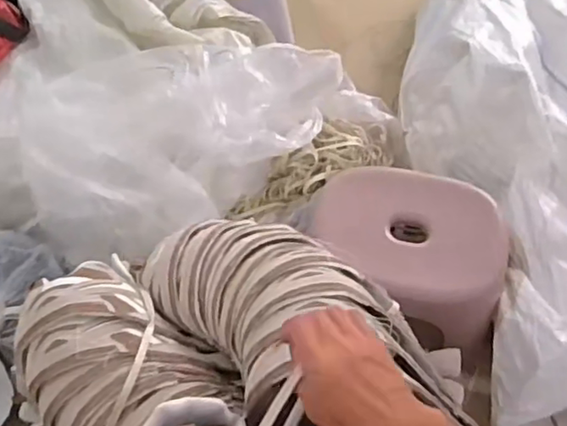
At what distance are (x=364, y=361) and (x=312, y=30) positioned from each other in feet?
3.473

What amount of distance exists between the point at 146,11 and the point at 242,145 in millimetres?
333

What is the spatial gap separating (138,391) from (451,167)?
689mm

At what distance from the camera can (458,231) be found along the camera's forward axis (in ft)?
2.673

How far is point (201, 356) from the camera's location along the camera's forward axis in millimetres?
655

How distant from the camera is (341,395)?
398 millimetres

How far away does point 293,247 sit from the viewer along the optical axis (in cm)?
66.4

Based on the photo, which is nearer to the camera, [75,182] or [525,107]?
[75,182]

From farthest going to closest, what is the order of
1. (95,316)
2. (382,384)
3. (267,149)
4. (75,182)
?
1. (267,149)
2. (75,182)
3. (95,316)
4. (382,384)

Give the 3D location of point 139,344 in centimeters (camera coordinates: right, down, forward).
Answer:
(-15.2, 14.2, 62.3)

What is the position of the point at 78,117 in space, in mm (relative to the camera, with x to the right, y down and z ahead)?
(-283, -127, 845)

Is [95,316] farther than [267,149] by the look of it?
No

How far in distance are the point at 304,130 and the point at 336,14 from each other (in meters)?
0.541

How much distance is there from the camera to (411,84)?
1.124 meters

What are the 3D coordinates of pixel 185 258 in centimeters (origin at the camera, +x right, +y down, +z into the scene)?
(-11.4, 5.7, 69.5)

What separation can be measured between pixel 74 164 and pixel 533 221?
66.2 centimetres

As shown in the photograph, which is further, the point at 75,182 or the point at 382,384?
the point at 75,182

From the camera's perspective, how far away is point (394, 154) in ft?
3.473

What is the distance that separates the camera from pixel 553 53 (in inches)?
39.53

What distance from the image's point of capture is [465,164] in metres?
1.031

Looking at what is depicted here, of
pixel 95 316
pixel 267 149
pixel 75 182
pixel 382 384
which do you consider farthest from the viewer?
pixel 267 149

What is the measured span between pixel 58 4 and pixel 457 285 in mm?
844

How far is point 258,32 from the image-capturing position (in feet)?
3.761
